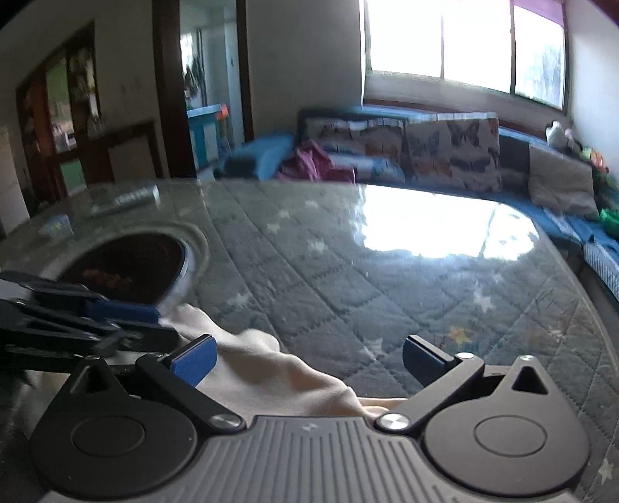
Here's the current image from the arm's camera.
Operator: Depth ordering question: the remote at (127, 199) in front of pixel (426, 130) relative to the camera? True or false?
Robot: true
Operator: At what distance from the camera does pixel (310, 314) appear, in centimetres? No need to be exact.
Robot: 25 centimetres
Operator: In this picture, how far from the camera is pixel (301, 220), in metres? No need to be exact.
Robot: 0.40 metres
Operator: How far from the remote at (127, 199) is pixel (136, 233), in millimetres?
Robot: 160 millimetres
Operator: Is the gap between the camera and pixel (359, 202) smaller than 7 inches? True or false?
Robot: false
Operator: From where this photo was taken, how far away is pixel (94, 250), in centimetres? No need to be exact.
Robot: 37 centimetres
